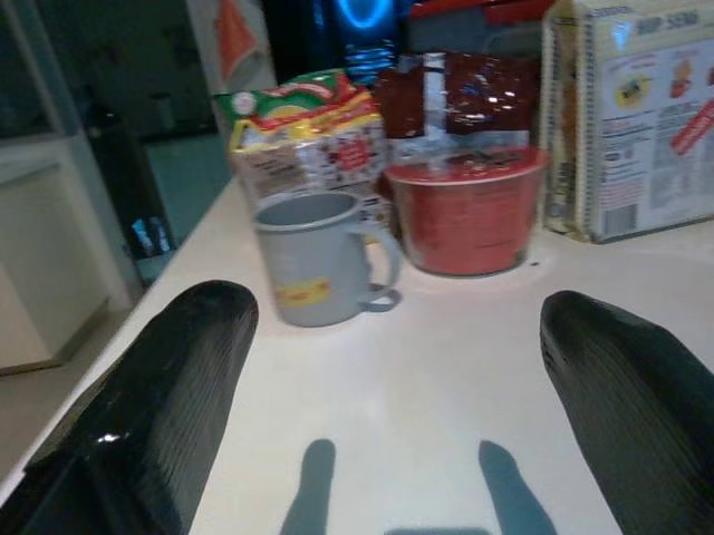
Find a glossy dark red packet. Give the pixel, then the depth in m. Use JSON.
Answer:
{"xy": [475, 95], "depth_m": 0.405}

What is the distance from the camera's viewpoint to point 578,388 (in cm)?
8.5

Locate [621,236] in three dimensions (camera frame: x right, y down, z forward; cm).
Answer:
(21.8, -2.4, 37.8)

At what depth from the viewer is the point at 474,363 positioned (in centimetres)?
26.4

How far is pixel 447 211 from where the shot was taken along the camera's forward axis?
339mm

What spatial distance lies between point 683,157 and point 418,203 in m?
0.21

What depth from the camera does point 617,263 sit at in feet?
1.15

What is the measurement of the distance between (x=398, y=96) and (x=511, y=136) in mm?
111

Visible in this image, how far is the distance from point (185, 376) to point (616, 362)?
68 millimetres

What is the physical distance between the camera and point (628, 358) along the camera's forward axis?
0.07 meters

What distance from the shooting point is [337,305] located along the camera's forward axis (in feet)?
1.05

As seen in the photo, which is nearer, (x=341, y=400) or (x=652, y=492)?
(x=652, y=492)

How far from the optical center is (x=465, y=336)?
29.2cm

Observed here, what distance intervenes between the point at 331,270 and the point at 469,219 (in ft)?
0.36

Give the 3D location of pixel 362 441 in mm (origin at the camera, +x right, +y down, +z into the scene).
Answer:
(0, 86, 221)

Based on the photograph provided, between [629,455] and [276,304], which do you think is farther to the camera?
[276,304]

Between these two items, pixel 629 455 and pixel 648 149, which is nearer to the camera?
pixel 629 455

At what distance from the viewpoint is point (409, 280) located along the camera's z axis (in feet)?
1.23
